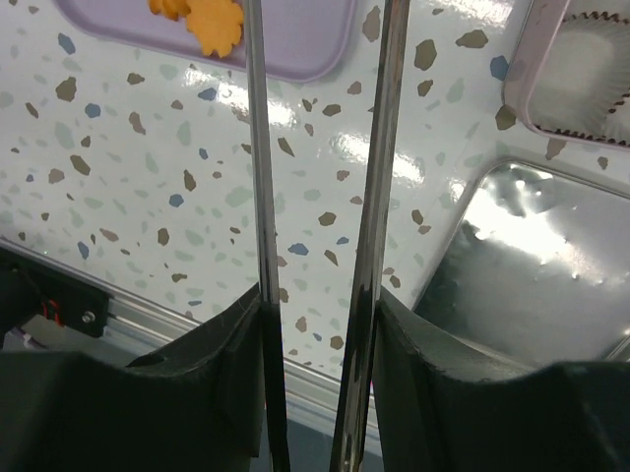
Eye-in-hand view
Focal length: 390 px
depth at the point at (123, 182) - 35.5 cm
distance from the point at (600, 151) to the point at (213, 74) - 28.6 cm
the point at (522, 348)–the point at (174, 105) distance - 37.4 cm
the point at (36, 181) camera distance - 37.4 cm
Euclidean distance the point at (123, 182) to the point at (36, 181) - 9.8 cm
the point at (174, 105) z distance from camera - 31.0 cm
